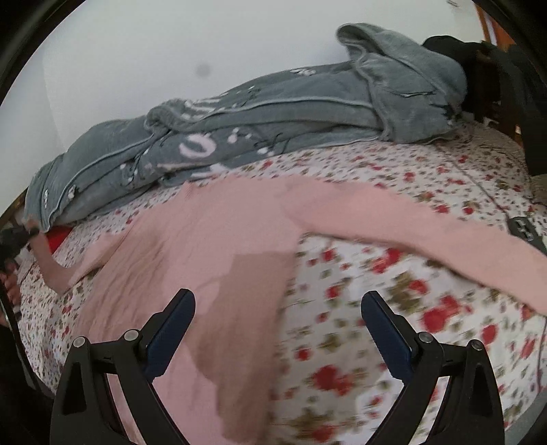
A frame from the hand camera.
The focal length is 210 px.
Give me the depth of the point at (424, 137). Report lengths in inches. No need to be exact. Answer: Approximately 15 in
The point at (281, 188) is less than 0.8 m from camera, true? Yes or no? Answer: Yes
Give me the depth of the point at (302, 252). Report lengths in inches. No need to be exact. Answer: Approximately 8 in
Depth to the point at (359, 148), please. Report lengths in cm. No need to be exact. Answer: Approximately 43 cm
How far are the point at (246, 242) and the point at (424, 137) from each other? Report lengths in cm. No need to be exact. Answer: Approximately 48 cm
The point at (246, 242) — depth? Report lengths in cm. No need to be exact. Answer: Approximately 25 cm
